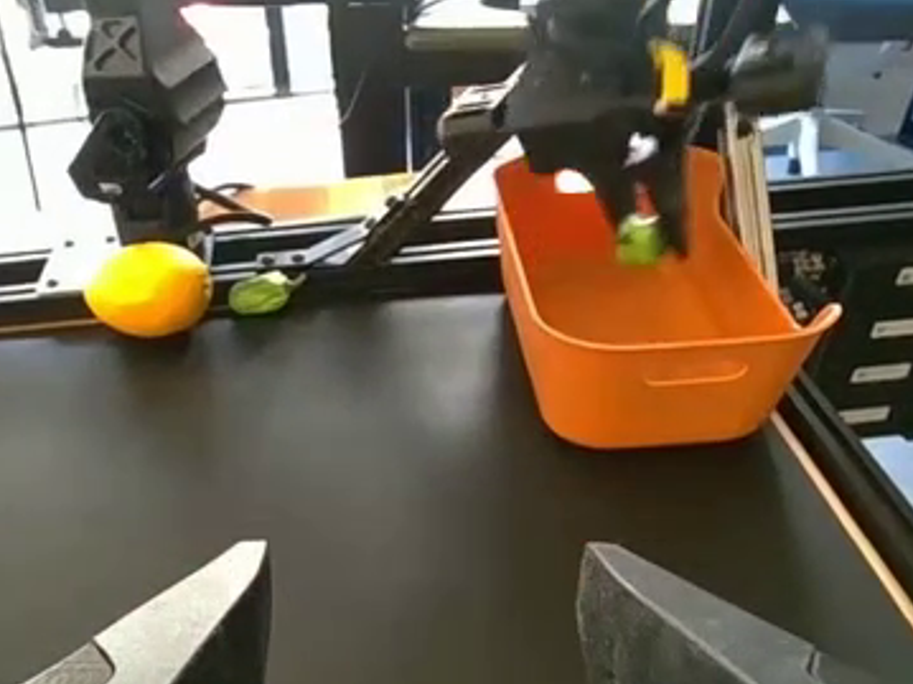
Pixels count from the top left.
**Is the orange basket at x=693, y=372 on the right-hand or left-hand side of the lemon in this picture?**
right

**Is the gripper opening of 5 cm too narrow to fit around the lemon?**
yes

